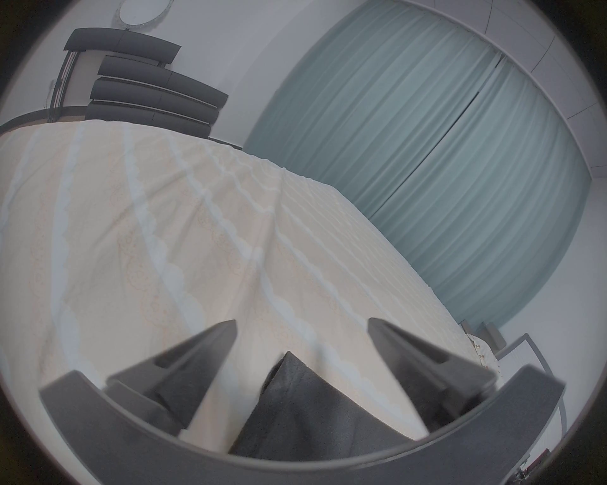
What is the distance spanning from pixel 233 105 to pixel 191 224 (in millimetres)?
1904

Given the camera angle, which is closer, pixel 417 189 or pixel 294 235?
pixel 294 235

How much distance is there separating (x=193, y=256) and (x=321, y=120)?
65.84 inches

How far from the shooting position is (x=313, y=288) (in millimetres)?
177

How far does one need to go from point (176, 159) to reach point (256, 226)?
158mm

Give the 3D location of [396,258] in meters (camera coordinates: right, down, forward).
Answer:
(0.440, 0.073, 0.697)

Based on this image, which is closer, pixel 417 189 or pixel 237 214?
pixel 237 214

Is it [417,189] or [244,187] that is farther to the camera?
[417,189]

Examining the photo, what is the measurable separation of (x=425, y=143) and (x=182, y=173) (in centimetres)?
150.1

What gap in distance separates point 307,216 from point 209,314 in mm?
268

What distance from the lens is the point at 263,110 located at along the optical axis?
5.059 ft

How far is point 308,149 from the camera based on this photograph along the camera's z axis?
1425 millimetres

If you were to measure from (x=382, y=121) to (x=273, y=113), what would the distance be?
3.807ft

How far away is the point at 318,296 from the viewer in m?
0.172

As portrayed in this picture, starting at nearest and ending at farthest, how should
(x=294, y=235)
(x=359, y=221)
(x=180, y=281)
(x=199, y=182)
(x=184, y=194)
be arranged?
1. (x=180, y=281)
2. (x=184, y=194)
3. (x=199, y=182)
4. (x=294, y=235)
5. (x=359, y=221)

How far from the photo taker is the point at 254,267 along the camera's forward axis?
145 mm

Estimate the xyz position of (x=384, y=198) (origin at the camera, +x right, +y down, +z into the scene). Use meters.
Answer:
(0.645, -0.349, 1.180)

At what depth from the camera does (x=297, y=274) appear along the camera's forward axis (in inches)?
7.02

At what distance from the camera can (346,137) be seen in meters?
1.232

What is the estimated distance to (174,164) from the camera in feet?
0.563

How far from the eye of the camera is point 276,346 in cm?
10.4

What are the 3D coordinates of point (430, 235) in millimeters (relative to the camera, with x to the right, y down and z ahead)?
(978, -60, 1055)

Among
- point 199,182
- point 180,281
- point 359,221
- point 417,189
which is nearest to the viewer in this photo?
point 180,281
